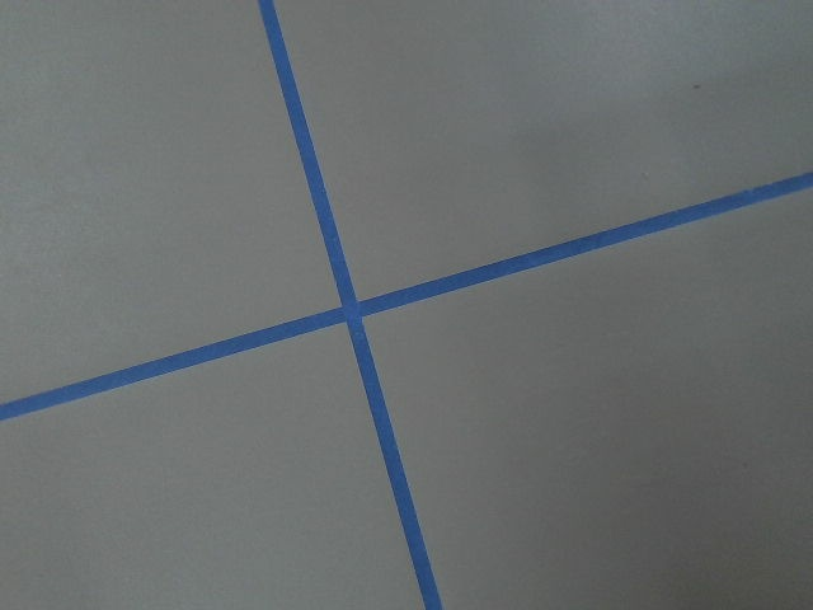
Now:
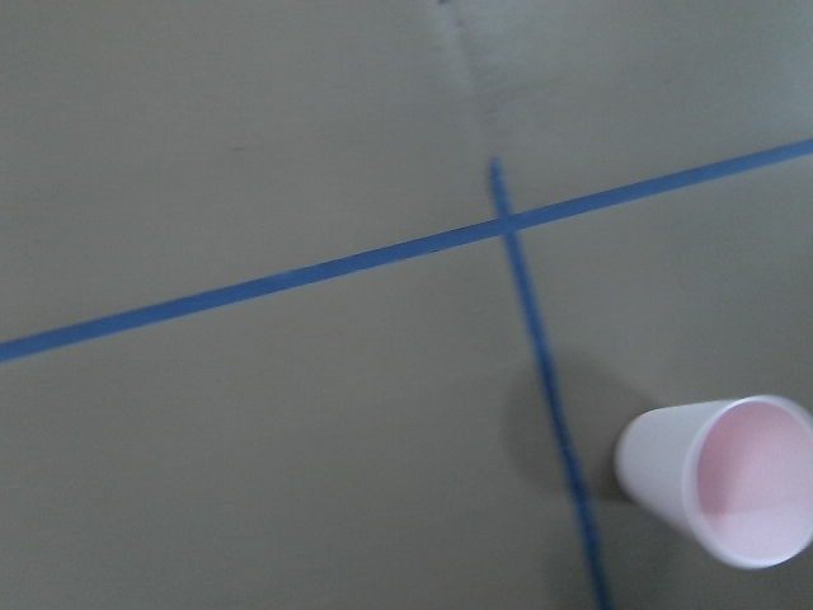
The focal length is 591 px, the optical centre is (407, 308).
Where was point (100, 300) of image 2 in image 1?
[600, 217]
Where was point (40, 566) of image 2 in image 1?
[571, 431]
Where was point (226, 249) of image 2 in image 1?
[698, 172]
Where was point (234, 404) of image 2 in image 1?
[715, 303]
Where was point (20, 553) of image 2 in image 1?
[556, 420]
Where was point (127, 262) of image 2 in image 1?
[618, 185]
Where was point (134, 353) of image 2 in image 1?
[630, 260]
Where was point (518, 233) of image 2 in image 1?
out of view
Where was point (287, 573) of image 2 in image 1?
[772, 447]
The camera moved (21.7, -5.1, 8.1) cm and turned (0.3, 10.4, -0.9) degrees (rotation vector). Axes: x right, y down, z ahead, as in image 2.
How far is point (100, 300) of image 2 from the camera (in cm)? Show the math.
Same point in image 1: (600, 217)
Lens distortion: small
Without the rotation = (600, 217) rotated by (-0.3, -10.4, 0.9) degrees = (488, 226)
Shift in x = 488 - 100 = 388 px
Pixels from centre = 488 - 407 = 81 px
Depth = (focal length * move right - pixels from centre * move ahead) / shift = (591 * 21.7 - 81 * 8.1) / 388 = (12824.7 - 656.1) / 388 = 12168.6 / 388 = 31.4 cm
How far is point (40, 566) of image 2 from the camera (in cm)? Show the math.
Same point in image 1: (571, 431)
Lens distortion: small
Without the rotation = (571, 431) rotated by (-0.3, -10.4, 0.9) degrees = (458, 432)
Shift in x = 458 - 40 = 418 px
Pixels from centre = 458 - 407 = 51 px
Depth = (focal length * move right - pixels from centre * move ahead) / shift = (591 * 21.7 - 51 * 8.1) / 418 = (12824.7 - 413.1) / 418 = 12411.6 / 418 = 29.7 cm
